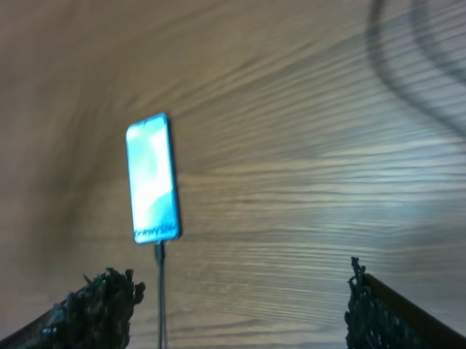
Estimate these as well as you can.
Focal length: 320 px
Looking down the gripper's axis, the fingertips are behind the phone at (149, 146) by 31cm.
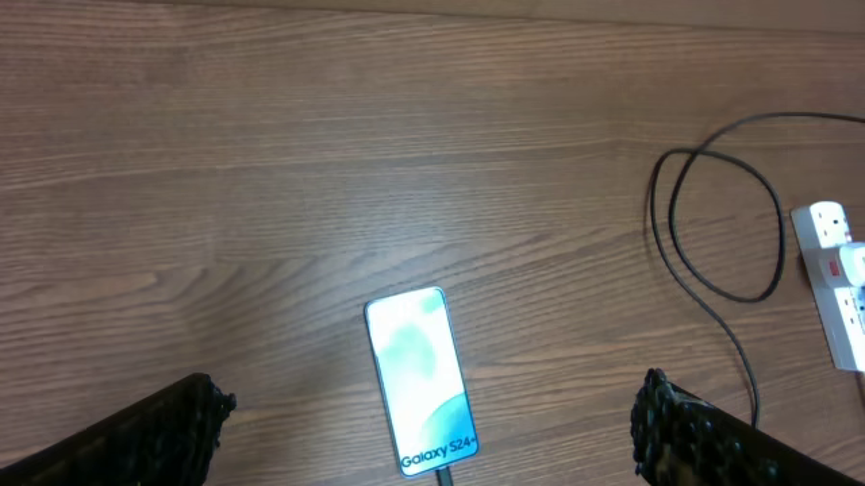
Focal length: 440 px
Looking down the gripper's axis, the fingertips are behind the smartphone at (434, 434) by 21cm.
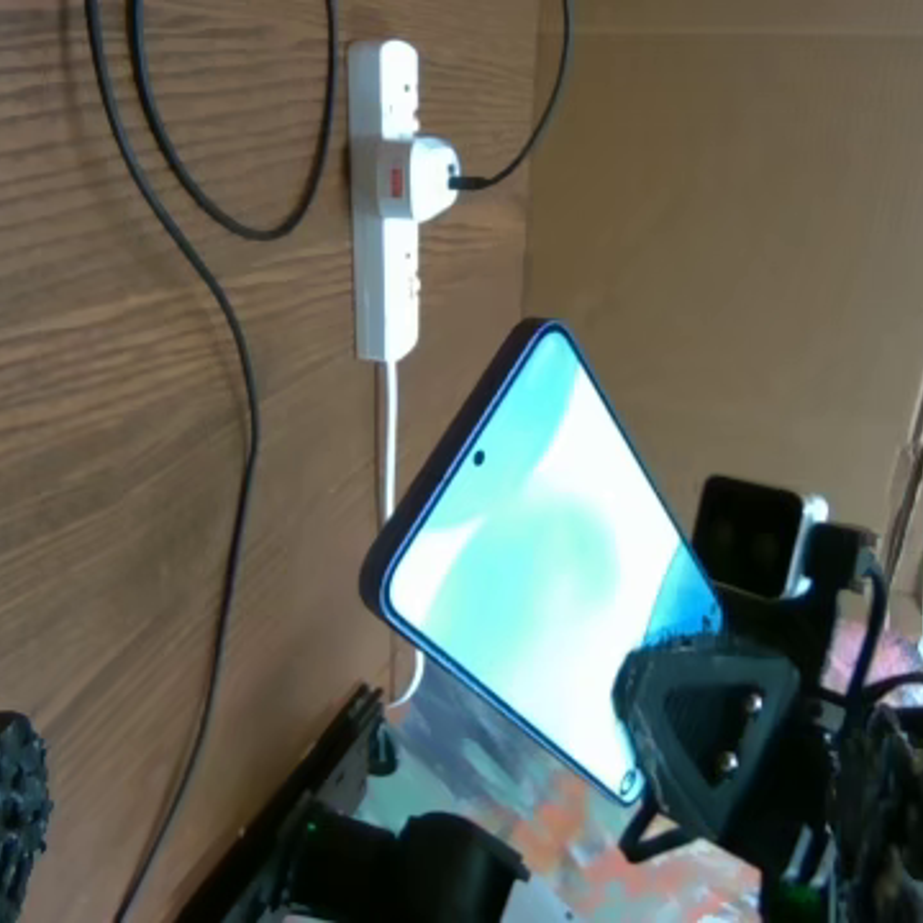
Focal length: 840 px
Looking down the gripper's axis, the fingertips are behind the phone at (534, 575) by 10cm.
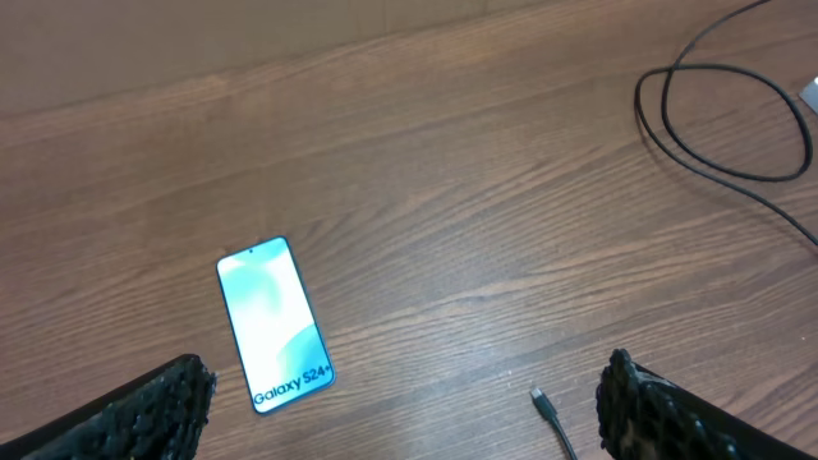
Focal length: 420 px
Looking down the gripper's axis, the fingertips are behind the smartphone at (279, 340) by 23cm.
